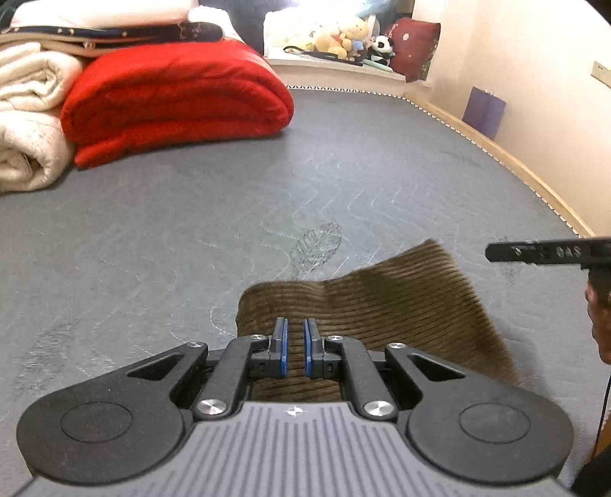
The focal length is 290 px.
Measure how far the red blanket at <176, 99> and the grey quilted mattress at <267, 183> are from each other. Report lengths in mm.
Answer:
262 mm.
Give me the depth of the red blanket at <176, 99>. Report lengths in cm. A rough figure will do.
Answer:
46 cm.
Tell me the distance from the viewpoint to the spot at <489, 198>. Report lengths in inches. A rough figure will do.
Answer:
22 in.
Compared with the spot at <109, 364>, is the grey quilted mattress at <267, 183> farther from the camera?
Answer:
Yes.
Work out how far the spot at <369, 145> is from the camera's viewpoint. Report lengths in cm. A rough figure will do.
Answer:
66 cm.
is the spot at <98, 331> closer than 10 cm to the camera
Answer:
No.
